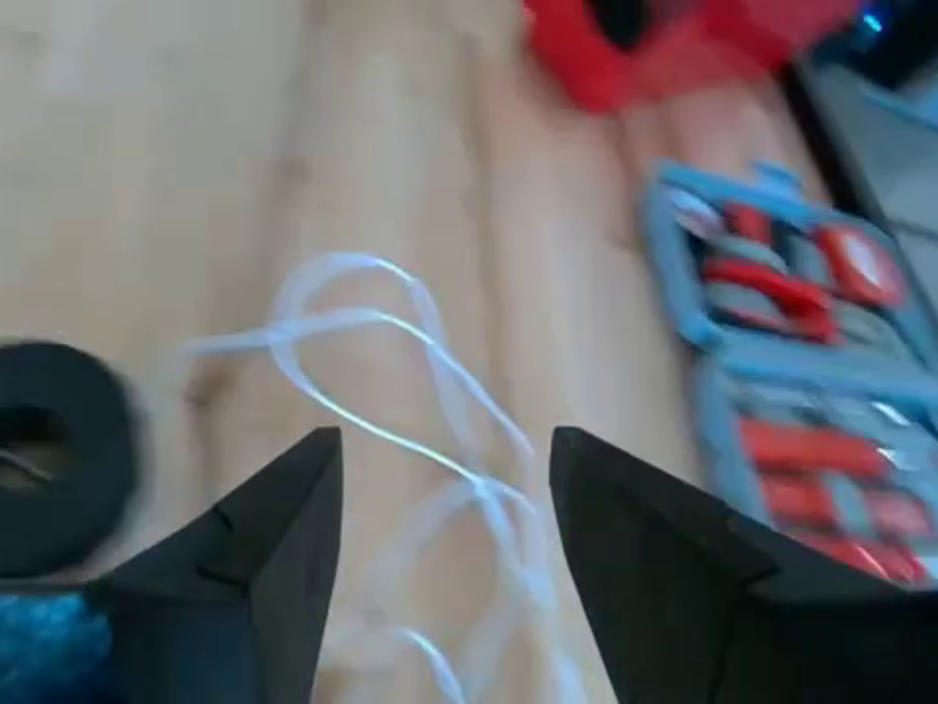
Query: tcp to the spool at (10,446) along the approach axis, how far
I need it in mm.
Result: 75 mm ahead.
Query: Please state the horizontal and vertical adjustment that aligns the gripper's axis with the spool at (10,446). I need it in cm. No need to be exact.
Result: Move 13 cm left and 4 cm down.
